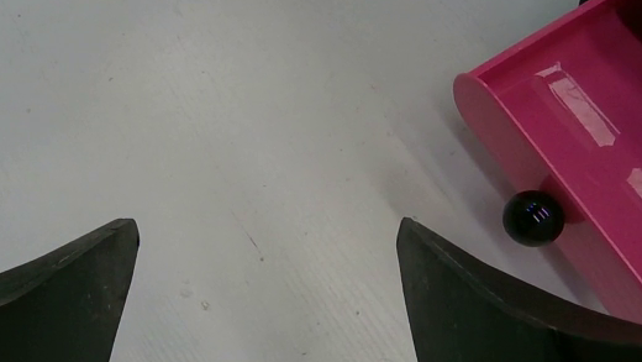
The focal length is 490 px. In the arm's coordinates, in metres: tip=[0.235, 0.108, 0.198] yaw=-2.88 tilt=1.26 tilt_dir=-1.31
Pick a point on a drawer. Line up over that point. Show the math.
Drawer: at (583, 148)
Spot straight below the gripper: (272, 304)
Error right in the picture: about 0.188 m
Error up in the picture: about 0.086 m
Picture right, in the arm's axes = (cos(yaw), sin(yaw)) = (cos(-2.88), sin(-2.88)) = (-0.966, -0.259)
Picture up, in the arm's axes = (-sin(yaw), cos(yaw)) = (0.259, -0.966)
Move = error right * picture right + error up * picture up = 0.188 * (-0.966, -0.259) + 0.086 * (0.259, -0.966) = (-0.159, -0.132) m
Target = tip + move = (0.235, 0.108) + (-0.159, -0.132) = (0.076, -0.024) m
Length of the move = sqrt((-0.159)^2 + (-0.132)^2) = 0.207 m
Lined up to begin with (within 0.02 m)? 0.207 >= 0.02, so no
